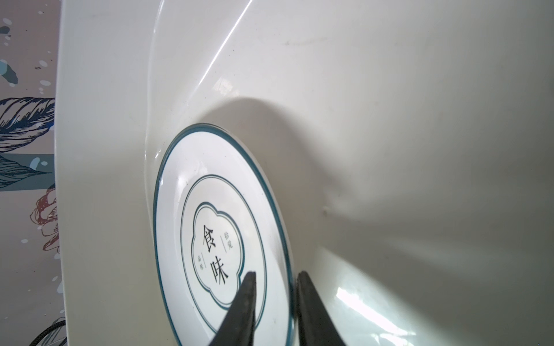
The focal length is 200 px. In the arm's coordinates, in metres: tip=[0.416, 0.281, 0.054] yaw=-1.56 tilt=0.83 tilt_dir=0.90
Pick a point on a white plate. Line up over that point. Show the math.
White plate: pixel (220, 233)
Going straight down, the gripper lands at: (288, 271)
Gap right in the picture: about -0.066 m
Gap up in the picture: about 0.006 m
Picture right, in the arm's axes = (cos(yaw), sin(yaw)) = (cos(-1.56), sin(-1.56)) = (0.011, -1.000)
Picture up, in the arm's axes = (-sin(yaw), cos(yaw)) = (1.000, 0.011)
Move = gap right * picture right + gap up * picture up = -0.066 * (0.011, -1.000) + 0.006 * (1.000, 0.011) = (0.005, 0.066) m
Target = tip + move = (0.416, 0.281) + (0.005, 0.066) = (0.421, 0.347) m
Distance to move = sqrt(0.005^2 + 0.066^2) = 0.066 m
Already lined up (within 0.02 m)? 0.066 >= 0.02, so no
